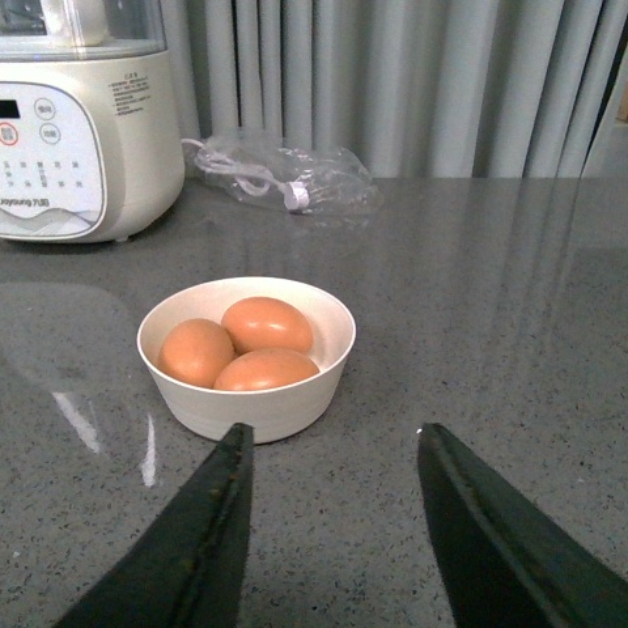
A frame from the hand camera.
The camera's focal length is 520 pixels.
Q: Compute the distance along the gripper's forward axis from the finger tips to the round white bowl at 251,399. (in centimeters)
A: Looks like 11.5 cm.
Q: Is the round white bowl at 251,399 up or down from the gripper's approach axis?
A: The gripper should go down.
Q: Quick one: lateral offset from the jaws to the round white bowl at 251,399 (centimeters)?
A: Around 2.3 cm to the left.
